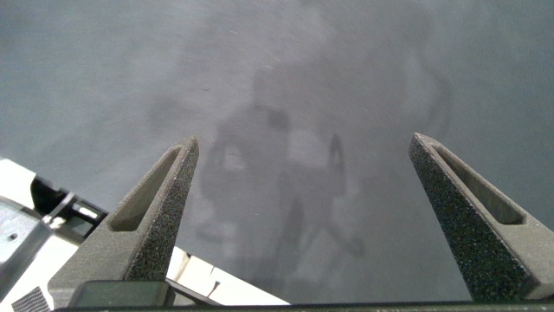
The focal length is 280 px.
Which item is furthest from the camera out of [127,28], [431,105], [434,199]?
[431,105]

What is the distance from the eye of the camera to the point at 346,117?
0.814 ft

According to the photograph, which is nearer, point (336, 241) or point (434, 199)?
point (434, 199)

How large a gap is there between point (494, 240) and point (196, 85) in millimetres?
221

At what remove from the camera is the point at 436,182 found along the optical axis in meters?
0.104

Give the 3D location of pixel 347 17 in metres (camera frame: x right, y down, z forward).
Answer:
(0.056, -0.116, 0.233)

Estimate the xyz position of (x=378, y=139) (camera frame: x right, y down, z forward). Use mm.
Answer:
(88, -16, 253)

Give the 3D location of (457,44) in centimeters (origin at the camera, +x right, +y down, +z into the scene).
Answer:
(15.4, -9.7, 24.3)

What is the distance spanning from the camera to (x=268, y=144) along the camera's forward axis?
24.8 cm

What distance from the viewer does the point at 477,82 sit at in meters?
0.250

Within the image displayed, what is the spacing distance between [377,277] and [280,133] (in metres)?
0.173

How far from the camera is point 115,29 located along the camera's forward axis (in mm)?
224

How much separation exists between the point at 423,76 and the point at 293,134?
4.95 inches

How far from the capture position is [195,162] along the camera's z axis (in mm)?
124

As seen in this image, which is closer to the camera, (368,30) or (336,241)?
(368,30)

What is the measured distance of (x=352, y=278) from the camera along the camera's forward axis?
0.275m

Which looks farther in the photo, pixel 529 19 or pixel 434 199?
pixel 529 19

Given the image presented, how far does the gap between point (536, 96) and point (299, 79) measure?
0.218 m

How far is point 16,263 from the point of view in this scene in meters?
0.288

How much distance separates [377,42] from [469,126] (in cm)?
11.6

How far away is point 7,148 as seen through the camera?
23.5cm

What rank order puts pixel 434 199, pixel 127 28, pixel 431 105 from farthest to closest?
pixel 431 105
pixel 127 28
pixel 434 199
